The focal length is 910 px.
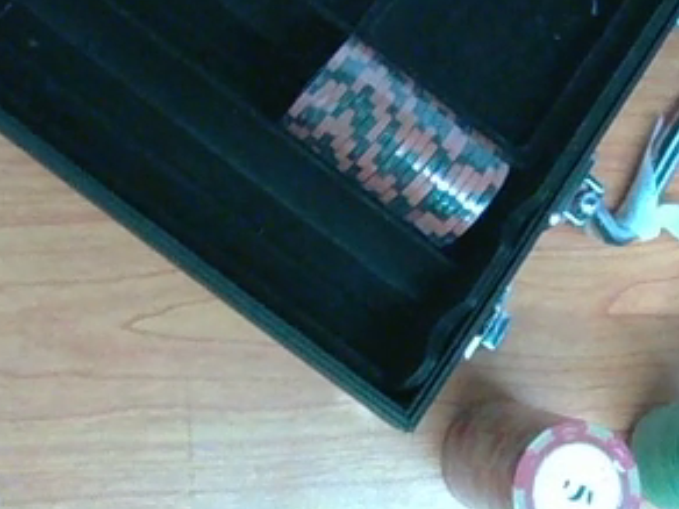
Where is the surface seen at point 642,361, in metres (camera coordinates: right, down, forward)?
(0.116, 0.041, 0.348)

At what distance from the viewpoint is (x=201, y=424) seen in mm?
315

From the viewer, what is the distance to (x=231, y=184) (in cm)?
30.8

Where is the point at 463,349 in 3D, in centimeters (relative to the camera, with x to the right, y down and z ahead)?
(4.1, 3.0, 30.0)

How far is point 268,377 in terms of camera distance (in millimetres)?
320

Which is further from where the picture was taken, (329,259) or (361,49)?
(329,259)

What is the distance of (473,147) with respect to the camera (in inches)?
11.56

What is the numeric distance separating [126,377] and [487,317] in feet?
0.40

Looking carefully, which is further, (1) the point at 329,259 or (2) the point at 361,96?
(1) the point at 329,259

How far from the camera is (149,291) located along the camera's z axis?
31.4cm

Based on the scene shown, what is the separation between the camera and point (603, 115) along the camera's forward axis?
31.5 cm

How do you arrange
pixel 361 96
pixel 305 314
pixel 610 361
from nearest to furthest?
1. pixel 361 96
2. pixel 305 314
3. pixel 610 361

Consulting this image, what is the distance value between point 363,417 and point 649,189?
0.14 meters

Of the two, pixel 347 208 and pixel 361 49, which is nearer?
pixel 361 49

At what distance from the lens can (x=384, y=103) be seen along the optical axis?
0.936ft

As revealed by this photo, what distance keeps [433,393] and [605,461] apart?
0.06m

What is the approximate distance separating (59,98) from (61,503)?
12.9 cm

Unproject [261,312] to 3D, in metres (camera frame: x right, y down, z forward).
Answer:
(-0.024, 0.017, 0.289)

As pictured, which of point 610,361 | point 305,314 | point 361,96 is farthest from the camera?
point 610,361

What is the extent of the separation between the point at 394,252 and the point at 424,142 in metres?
0.04

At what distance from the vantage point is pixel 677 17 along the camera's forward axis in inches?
12.47

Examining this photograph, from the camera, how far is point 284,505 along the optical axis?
0.32 metres

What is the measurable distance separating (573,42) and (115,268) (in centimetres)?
18.6
